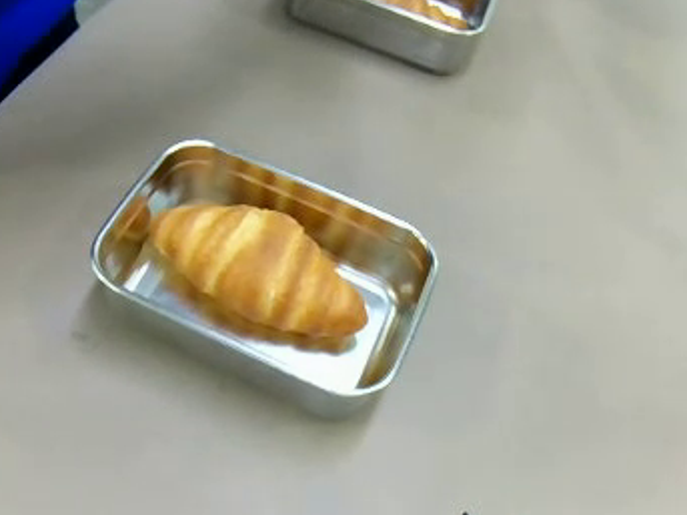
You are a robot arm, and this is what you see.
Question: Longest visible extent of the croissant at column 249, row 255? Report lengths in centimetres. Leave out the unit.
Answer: 14.3

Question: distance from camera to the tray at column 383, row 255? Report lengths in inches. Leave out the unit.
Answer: 17.8

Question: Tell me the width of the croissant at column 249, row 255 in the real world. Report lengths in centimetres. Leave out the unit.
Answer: 6.8

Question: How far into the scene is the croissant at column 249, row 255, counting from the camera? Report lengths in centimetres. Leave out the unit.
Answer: 42.9

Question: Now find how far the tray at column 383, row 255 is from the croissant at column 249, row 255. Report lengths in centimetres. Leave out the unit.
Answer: 8.8

